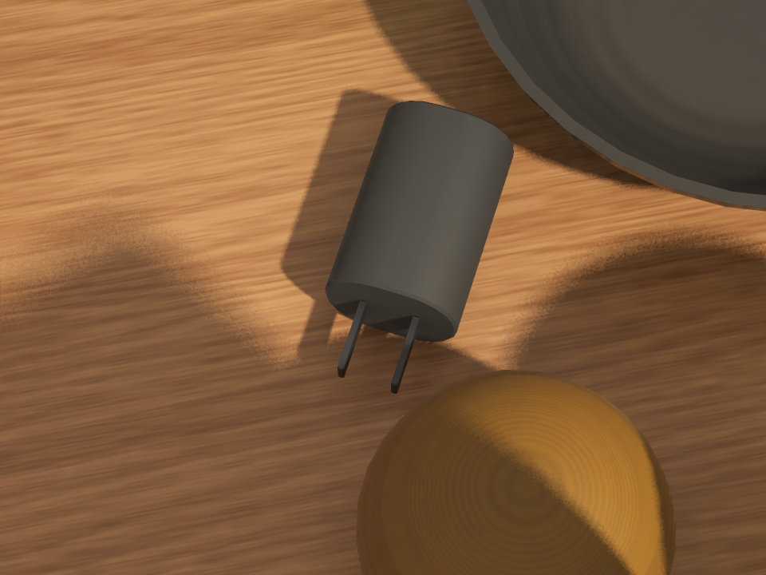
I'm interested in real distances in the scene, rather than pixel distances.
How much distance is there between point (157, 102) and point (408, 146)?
2.84 inches

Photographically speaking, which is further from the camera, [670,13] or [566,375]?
[670,13]

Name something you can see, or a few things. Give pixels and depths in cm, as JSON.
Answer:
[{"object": "ball", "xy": [515, 485], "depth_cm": 36.8}]

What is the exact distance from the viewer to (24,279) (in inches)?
17.91

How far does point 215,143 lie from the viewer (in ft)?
1.537

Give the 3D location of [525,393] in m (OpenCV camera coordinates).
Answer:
(0.029, 0.021, 0.383)

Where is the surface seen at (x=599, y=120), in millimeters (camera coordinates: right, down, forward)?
(51, -40, 452)

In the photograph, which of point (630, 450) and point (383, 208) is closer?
point (630, 450)

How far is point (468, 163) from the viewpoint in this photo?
1.433 ft

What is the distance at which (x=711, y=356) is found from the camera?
0.448 m

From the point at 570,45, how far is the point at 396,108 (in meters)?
0.051

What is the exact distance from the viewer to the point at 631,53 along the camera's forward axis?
47.3cm

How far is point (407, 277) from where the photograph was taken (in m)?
0.425

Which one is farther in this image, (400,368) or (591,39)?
(591,39)

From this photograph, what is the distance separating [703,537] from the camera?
0.432 metres

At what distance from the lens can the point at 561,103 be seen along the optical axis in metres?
0.444

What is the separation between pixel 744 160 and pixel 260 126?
0.118m

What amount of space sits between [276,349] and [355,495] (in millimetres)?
40
